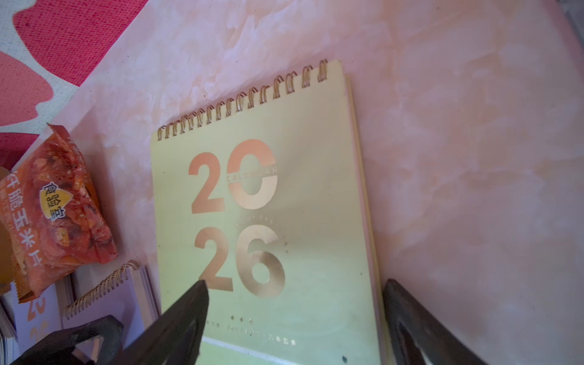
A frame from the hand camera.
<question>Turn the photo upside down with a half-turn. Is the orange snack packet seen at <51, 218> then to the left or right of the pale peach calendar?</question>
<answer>right</answer>
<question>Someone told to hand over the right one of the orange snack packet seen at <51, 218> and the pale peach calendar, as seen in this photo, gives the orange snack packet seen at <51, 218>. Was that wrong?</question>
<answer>yes</answer>
